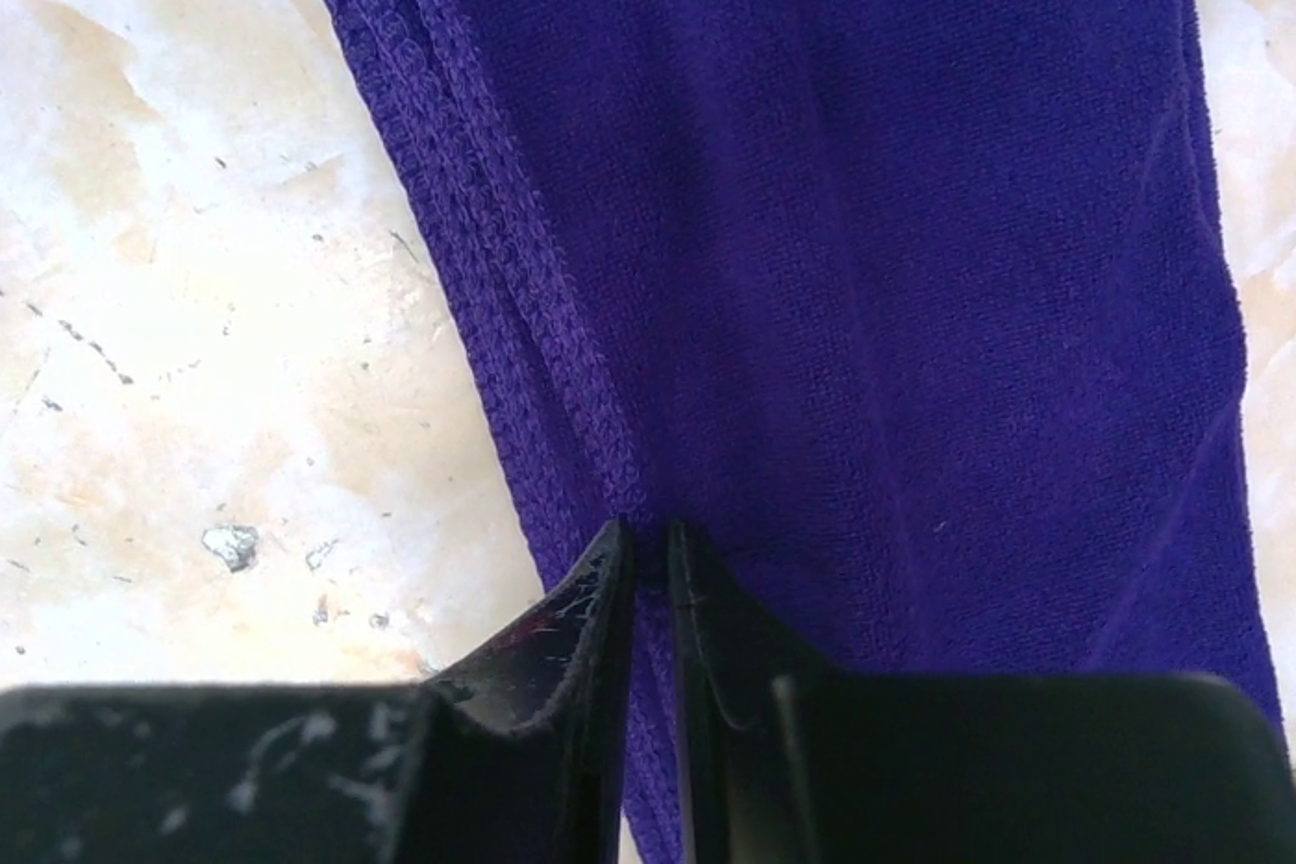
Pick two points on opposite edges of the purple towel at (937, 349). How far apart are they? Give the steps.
Actual size: about 14.9 cm
Opposite edges: (469, 349), (1243, 349)
Size in the image = 1243 - 469 = 774 px
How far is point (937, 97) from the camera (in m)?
0.138
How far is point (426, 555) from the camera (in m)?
0.148
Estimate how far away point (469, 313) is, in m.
0.137
